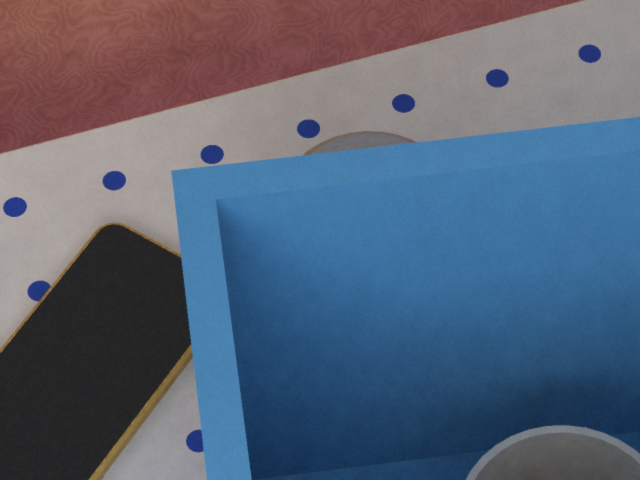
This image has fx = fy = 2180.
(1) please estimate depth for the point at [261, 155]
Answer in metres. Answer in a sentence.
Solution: The camera is separated from the point at [261, 155] by 1.012m.
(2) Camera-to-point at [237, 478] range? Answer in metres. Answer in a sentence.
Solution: Along the camera's viewing axis, the point at [237, 478] is 0.681m out.
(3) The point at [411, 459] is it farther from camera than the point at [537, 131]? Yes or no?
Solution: yes
